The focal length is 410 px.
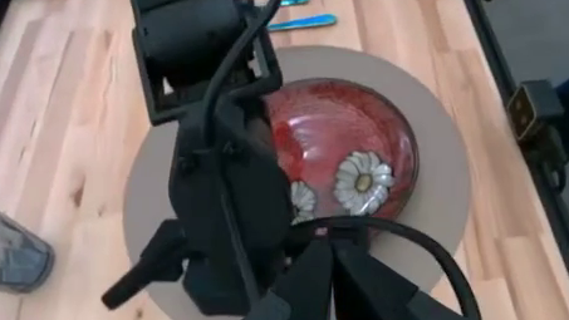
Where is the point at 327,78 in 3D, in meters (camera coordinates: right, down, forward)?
(0.051, -0.096, 0.491)

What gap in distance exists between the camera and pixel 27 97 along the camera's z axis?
1.972 ft

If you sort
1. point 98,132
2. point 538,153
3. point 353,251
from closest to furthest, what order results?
point 353,251 < point 538,153 < point 98,132

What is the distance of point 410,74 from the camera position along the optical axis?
497 millimetres

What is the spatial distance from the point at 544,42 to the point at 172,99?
5.083ft

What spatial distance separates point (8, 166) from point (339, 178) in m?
0.43

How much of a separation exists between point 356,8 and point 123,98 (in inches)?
13.49

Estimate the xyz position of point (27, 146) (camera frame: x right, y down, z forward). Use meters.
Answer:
(-0.344, -0.018, 0.550)

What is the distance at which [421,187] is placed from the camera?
417mm

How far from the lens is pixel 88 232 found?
0.46 m

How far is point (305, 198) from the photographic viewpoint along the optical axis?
0.42 metres

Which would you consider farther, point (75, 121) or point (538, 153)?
point (75, 121)

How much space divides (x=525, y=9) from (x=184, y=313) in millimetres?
1636

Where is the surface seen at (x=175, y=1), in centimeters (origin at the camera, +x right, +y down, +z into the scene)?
(-6.8, -9.9, 26.2)

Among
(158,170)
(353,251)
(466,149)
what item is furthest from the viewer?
(158,170)

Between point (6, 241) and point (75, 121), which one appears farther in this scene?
point (75, 121)

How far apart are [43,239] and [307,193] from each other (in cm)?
31.1

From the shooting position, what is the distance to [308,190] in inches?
16.88

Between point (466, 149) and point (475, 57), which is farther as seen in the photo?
point (475, 57)

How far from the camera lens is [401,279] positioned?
77 mm

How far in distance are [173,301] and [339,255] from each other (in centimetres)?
35.5

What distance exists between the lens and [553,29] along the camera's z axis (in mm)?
1426

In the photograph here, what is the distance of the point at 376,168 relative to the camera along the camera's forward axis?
426mm
